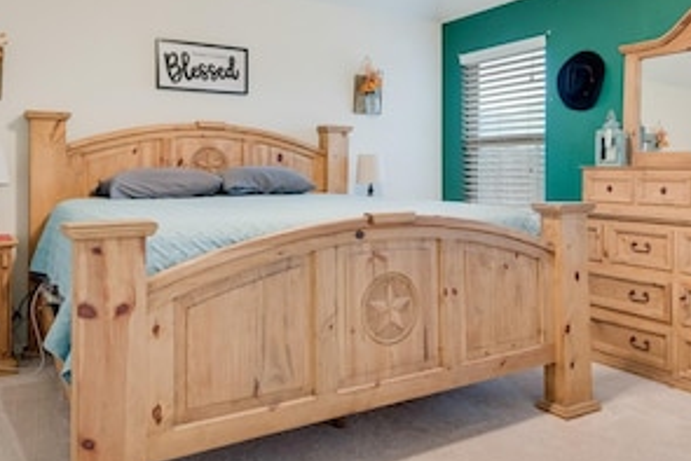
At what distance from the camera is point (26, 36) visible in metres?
3.80

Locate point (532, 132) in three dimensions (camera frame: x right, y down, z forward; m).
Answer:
(1.45, -0.77, 4.71)

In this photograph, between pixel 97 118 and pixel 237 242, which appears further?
pixel 97 118

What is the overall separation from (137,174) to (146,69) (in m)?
0.83

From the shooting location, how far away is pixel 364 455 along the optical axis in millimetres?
2494

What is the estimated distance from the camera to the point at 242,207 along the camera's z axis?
318 cm

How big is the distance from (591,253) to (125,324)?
2.81 m

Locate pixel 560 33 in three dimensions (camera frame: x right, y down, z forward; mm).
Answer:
(1560, -1433, 4334)

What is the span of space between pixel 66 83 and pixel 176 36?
815 mm

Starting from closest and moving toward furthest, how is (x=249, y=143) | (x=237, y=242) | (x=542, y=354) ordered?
(x=237, y=242)
(x=542, y=354)
(x=249, y=143)

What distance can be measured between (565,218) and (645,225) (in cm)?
86

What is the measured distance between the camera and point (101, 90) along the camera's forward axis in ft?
13.4

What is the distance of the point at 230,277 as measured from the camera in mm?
2023

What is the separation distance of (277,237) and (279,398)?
21.8 inches

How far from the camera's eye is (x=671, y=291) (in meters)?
3.25

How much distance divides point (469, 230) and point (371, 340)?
0.61 metres

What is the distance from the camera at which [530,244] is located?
109 inches

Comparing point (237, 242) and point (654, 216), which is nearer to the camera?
point (237, 242)

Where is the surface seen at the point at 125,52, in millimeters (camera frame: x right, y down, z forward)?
(-1489, -1217, 4119)

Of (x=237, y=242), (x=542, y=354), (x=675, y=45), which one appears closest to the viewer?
(x=237, y=242)

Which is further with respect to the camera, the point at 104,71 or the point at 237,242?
the point at 104,71

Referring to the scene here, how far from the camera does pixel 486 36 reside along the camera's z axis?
16.5 feet

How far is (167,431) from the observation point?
196cm
